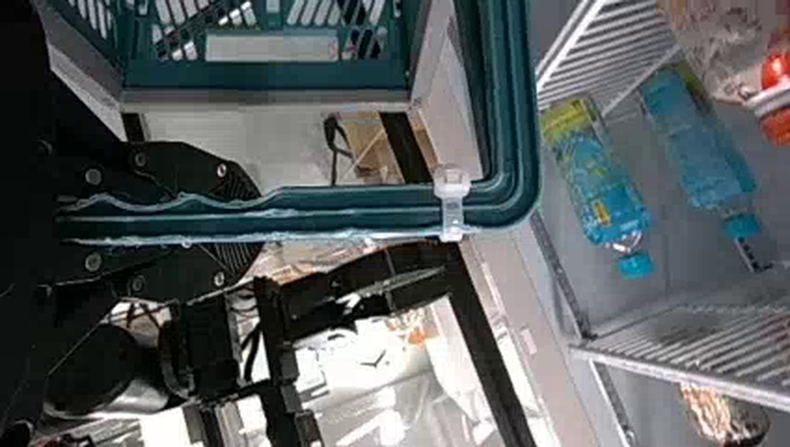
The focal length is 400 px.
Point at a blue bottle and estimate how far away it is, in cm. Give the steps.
Location: (610, 207)
Endpoints: (557, 105), (643, 277)
Span in the image = √((643 - 557)² + (277 - 105)²) = 192 px
True span ≈ 20.4 cm
Depth = focal length × true span / span in the image = 400 × 20.4 / 192 = 42.5 cm
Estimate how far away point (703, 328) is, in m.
0.419
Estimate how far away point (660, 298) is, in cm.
56.2
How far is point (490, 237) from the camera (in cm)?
56.6
